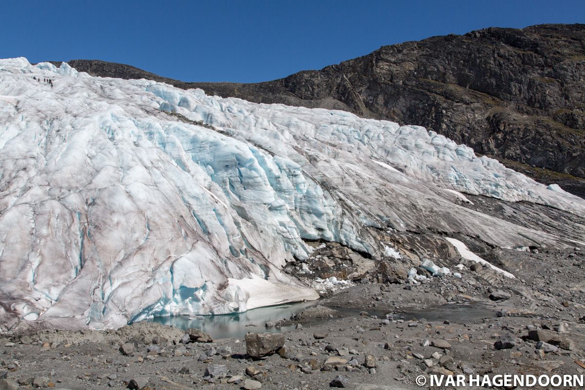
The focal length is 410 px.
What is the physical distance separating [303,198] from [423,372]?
1856 centimetres

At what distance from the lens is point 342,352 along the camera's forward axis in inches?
435

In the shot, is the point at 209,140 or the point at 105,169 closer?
the point at 105,169

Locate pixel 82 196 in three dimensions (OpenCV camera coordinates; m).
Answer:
(-9.87, 0.08, 19.28)

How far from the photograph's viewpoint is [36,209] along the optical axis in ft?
58.4

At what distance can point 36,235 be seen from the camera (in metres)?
16.9

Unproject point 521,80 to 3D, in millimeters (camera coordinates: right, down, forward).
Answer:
(43656, -21758, 78188)

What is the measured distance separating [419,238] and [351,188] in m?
7.02

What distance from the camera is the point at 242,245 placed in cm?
2286

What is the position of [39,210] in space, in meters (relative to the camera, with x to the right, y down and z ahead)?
(-10.95, 0.69, 17.80)

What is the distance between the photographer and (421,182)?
4328 centimetres

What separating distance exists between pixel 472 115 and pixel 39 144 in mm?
71246

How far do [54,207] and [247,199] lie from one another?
10.9 metres

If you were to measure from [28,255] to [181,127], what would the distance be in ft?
48.8

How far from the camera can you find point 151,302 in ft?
54.5

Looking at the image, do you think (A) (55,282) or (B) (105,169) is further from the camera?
(B) (105,169)

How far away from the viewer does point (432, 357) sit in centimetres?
1060

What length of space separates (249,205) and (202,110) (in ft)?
57.9

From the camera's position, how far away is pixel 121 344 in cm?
1248

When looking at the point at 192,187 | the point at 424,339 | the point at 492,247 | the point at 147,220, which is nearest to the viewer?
the point at 424,339

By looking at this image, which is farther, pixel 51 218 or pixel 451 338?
pixel 51 218

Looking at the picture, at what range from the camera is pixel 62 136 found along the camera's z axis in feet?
78.2

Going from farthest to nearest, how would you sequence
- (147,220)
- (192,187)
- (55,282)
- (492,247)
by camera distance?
(492,247) → (192,187) → (147,220) → (55,282)
